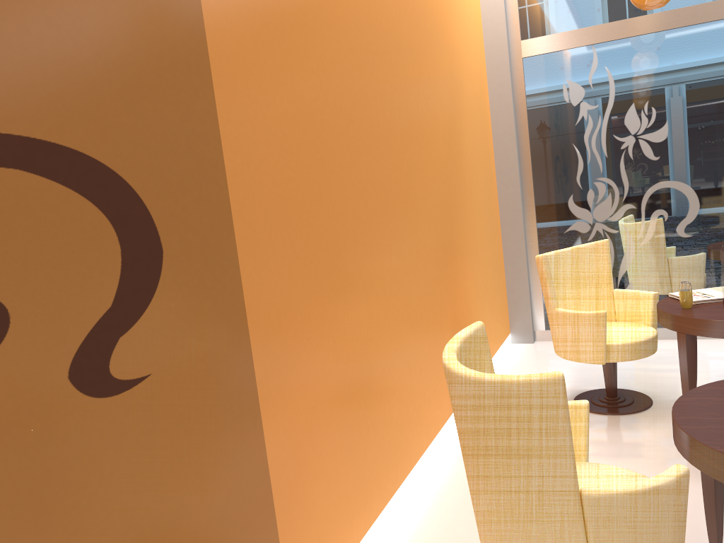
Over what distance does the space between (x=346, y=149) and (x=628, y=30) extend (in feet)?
11.5

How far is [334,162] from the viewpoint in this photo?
2594 millimetres

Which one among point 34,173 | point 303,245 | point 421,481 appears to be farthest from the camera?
point 421,481

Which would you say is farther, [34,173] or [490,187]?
[490,187]

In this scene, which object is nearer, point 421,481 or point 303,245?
point 303,245

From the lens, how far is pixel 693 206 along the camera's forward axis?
16.6 ft

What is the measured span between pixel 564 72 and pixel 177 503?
15.8ft

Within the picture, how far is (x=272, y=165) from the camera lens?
7.04 ft

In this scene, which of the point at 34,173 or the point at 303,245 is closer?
the point at 34,173

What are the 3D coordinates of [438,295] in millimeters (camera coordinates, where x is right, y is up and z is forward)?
(464, -143, 3795)

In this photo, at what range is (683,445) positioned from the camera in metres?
1.97

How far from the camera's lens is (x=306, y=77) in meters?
2.41

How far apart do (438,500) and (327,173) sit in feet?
5.54

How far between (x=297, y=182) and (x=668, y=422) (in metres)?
2.71

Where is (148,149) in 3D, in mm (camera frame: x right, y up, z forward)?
(-547, 312, 1604)

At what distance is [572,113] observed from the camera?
529cm

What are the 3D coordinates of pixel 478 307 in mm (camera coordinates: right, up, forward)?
(868, -272, 4678)

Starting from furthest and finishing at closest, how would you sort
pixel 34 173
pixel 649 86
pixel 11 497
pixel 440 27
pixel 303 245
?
pixel 649 86 > pixel 440 27 > pixel 303 245 > pixel 34 173 > pixel 11 497

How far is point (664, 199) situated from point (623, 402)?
2.00m

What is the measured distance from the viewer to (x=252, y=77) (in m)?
2.07

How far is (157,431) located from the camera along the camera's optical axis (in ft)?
5.17

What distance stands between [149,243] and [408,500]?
2085 millimetres

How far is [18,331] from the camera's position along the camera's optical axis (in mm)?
1242
